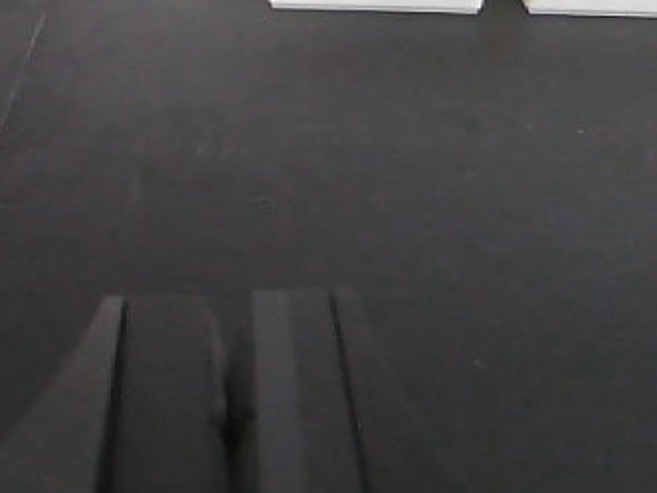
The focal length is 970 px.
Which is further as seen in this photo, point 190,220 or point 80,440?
point 190,220

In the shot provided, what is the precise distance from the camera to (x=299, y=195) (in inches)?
16.89

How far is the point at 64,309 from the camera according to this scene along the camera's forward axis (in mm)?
358

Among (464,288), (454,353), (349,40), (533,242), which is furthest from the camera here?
(349,40)

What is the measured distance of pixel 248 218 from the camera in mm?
412

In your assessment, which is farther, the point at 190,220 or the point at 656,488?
the point at 190,220

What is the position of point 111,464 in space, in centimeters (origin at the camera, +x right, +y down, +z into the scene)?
(-1.9, 1.9, 8.6)

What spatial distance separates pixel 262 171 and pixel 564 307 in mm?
141

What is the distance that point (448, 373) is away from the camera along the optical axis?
35.2cm

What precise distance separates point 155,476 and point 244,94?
0.42 m

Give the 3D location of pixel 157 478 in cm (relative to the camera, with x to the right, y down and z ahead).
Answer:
(-1.5, 2.0, 8.7)

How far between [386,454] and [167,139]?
38.4cm

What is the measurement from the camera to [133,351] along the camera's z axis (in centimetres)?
10.2

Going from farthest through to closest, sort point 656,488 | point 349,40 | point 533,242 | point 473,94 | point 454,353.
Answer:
point 349,40 > point 473,94 > point 533,242 > point 454,353 > point 656,488

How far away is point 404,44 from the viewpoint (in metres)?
0.56

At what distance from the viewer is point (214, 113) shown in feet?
1.57

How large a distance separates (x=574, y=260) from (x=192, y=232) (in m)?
0.15

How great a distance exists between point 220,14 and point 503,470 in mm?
345

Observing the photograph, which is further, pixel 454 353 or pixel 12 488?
pixel 454 353

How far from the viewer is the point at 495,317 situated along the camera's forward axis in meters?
0.38

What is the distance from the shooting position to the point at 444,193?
44.0 cm

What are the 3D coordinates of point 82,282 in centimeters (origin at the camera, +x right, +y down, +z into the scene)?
(-9.4, 1.4, 37.1)

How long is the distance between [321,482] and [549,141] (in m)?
0.42
